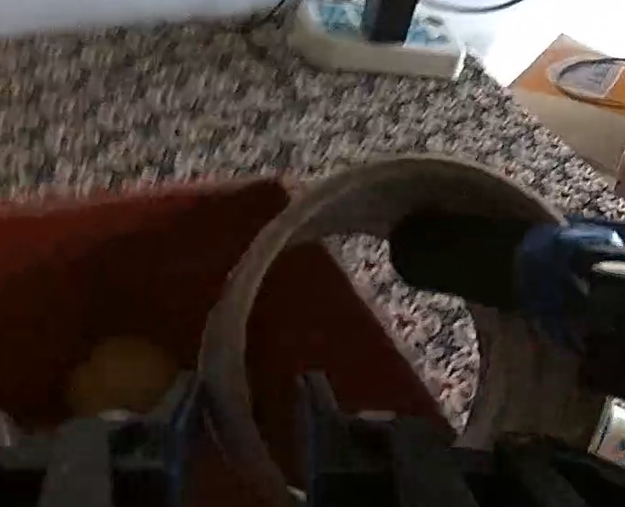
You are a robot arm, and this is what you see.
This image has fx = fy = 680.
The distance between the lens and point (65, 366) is 300 millimetres.
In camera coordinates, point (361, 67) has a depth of 625 millimetres.
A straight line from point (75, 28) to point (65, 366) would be 410 millimetres long.
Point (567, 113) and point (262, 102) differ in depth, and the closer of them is point (262, 102).
